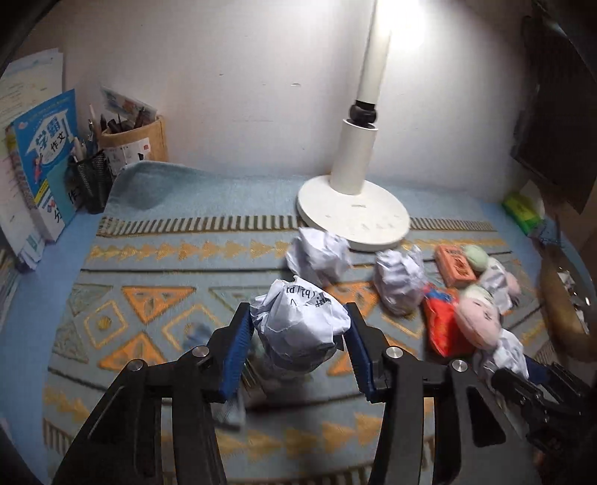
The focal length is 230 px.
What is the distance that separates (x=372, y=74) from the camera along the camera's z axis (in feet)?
0.640

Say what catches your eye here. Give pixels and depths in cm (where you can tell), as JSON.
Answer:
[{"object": "black mesh cup", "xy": [91, 181]}, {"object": "tan cylindrical pen holder", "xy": [138, 146], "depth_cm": 20.8}]

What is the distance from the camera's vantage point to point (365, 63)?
0.189 m

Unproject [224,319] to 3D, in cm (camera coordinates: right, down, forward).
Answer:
(-5.9, 5.8, 17.8)

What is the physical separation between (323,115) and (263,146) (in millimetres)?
100

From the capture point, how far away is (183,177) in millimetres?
282

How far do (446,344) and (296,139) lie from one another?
1.043ft

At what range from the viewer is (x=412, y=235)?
0.933 feet

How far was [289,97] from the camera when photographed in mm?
266

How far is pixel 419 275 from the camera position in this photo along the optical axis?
17.5cm

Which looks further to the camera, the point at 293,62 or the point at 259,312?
the point at 293,62

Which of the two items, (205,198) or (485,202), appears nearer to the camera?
(205,198)

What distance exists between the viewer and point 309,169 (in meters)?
0.350

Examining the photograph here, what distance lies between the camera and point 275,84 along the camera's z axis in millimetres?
250

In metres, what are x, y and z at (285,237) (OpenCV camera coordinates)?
(-0.012, -0.014, 0.255)

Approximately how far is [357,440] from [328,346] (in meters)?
0.100

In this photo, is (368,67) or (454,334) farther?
(368,67)

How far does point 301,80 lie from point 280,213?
189 mm
